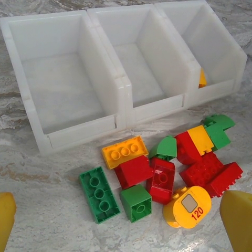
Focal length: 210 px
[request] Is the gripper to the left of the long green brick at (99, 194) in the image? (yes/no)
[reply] no
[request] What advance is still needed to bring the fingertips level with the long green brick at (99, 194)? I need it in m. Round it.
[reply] 0.13 metres
